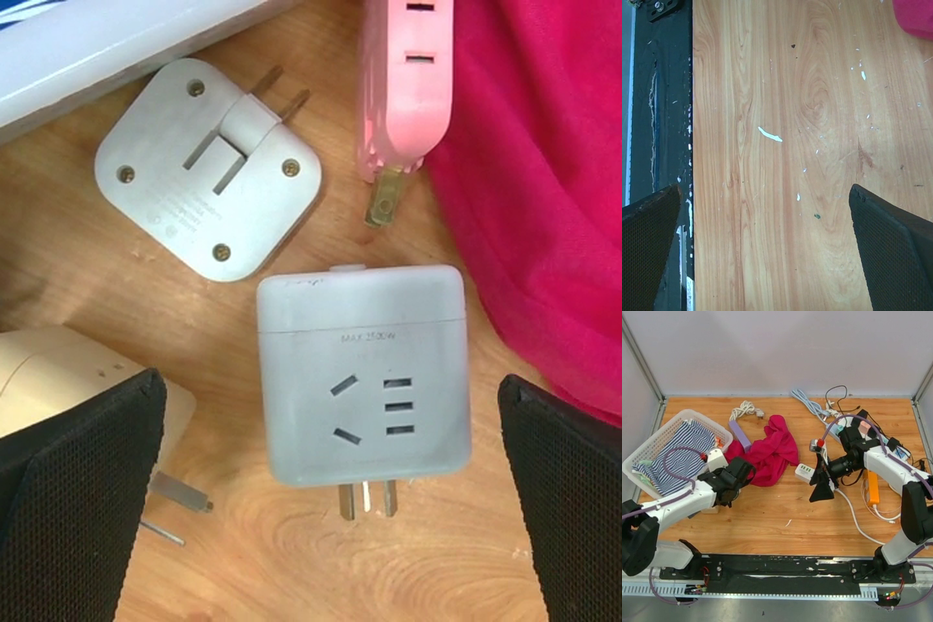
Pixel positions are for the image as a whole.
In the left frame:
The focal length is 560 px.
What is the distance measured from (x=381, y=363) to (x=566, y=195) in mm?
75

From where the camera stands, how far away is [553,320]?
16.5cm

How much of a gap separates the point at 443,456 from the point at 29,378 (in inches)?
4.34

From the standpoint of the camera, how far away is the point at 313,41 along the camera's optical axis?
19.8 centimetres

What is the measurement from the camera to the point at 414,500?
20.7 cm

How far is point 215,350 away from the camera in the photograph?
203 mm

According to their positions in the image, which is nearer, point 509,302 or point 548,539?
point 548,539

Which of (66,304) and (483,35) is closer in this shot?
(483,35)

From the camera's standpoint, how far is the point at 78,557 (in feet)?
0.34

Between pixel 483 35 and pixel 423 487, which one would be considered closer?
pixel 483 35

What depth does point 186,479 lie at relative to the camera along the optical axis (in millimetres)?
205

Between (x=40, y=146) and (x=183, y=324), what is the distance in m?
0.08

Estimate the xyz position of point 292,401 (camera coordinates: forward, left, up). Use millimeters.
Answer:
(146, 5, -24)

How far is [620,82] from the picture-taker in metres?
0.17

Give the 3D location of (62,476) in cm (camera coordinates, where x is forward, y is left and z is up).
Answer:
(9.9, 4.4, -2.9)

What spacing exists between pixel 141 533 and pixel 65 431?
4.66 inches

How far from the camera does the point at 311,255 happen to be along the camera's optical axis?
20.2 centimetres
